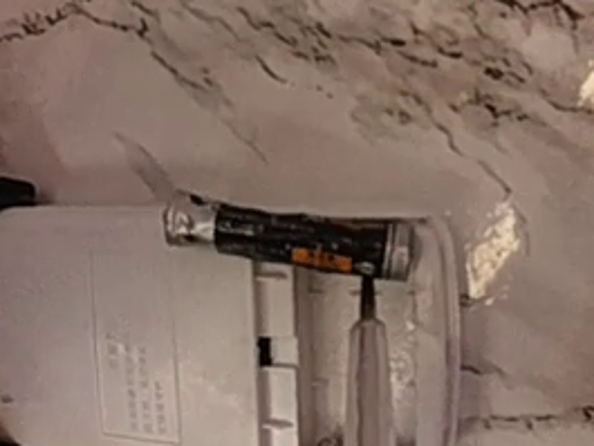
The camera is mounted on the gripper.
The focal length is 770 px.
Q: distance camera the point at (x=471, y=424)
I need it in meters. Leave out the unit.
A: 0.144
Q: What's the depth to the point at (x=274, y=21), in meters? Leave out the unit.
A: 0.151
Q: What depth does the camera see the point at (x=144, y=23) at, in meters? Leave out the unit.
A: 0.161
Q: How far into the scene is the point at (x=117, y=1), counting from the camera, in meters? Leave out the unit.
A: 0.163
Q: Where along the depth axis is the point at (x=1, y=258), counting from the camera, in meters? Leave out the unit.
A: 0.156
